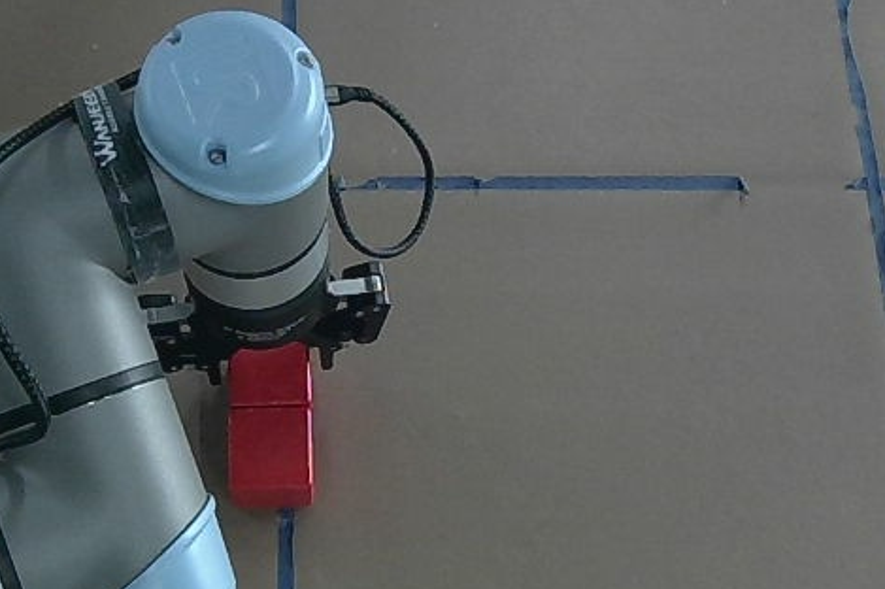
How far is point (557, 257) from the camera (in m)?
0.88
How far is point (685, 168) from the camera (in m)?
0.90
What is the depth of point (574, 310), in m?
0.87
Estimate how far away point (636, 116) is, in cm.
92.2
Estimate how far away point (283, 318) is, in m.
0.66
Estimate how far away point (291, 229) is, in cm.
57.6
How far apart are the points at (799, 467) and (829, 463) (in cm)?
1.9
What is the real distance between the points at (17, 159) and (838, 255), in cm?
59.2
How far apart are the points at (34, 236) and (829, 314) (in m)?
0.56
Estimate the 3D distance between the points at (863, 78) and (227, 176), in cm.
60.4
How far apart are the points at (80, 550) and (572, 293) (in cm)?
45.0
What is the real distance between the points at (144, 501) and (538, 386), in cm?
38.8
